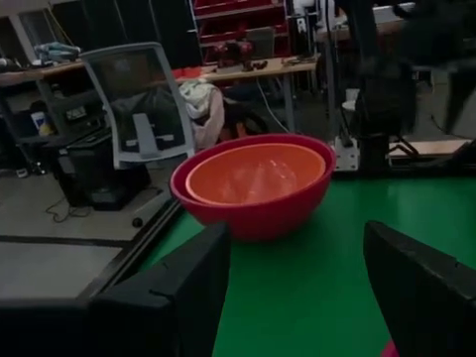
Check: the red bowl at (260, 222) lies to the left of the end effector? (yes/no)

yes

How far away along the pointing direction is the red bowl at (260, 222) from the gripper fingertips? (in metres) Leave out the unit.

0.281

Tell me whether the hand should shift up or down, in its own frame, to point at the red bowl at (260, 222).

down

